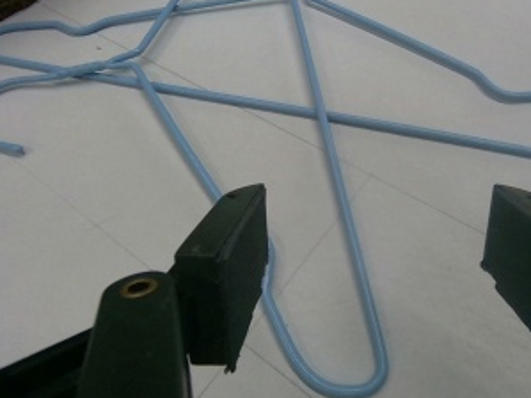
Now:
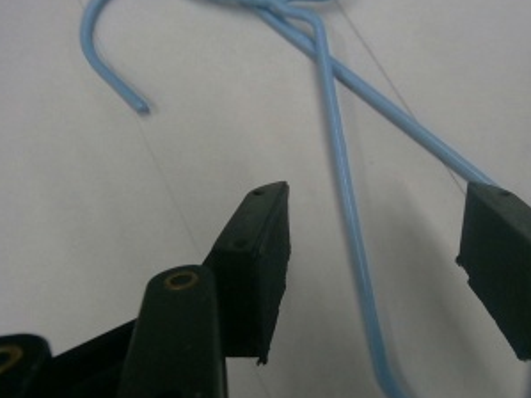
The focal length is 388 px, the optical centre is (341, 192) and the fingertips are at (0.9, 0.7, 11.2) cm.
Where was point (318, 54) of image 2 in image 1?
[141, 83]
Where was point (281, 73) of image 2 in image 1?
[119, 101]
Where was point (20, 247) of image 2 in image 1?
out of view
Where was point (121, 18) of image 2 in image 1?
out of view
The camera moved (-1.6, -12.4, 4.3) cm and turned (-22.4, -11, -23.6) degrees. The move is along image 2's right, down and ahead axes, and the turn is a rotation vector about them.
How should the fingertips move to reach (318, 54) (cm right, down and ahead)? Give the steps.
Match in image 1: (141, 83)
Lens distortion: small
With the camera's turn undone = (141, 83) rotated by (22.4, 11, 23.6) degrees = (292, -168)
Parallax in y = -168 - 54 = -222 px
Pixels from centre = -168 - 192 = -360 px
Depth = (focal length * move down - pixels from centre * move ahead) / parallax = (388 * (-12.4) - (-360) * 4.3) / (-222) = (-4811.2 - (-1548)) / (-222) = -3263.2 / (-222) = 14.7 cm
Right of the camera = (x - centre x) * depth / focal length = (318 - 341) * 14.7 / 388 = -0.9 cm
Down from the camera = (y - centre y) * depth / focal length = (54 - 192) * 14.7 / 388 = -5.2 cm
From the fingertips = (right, down, depth) - fingertips = (-0.9, -5.2, 14.7) - (0.9, 0.7, 11.2) = (-1.8, -5.9, 3.5) cm
If I closed now, would that point be between the fingertips? no
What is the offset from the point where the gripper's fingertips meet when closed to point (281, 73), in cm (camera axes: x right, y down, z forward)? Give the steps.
Match in image 1: (119, 101)
Lens distortion: small
With the camera's turn undone = (119, 101) rotated by (22.4, 11, 23.6) degrees = (264, -151)
Parallax in y = -151 - 73 = -224 px
Pixels from centre = -151 - 192 = -343 px
Depth = (focal length * move down - pixels from centre * move ahead) / parallax = (388 * (-12.4) - (-343) * 4.3) / (-224) = (-4811.2 - (-1474.9)) / (-224) = -3336.3 / (-224) = 14.9 cm
Right of the camera = (x - centre x) * depth / focal length = (281 - 341) * 14.9 / 388 = -2.3 cm
Down from the camera = (y - centre y) * depth / focal length = (73 - 192) * 14.9 / 388 = -4.6 cm
From the fingertips = (right, down, depth) - fingertips = (-2.3, -4.6, 14.9) - (0.9, 0.7, 11.2) = (-3.2, -5.3, 3.7) cm
If I closed now, would that point be between the fingertips? no
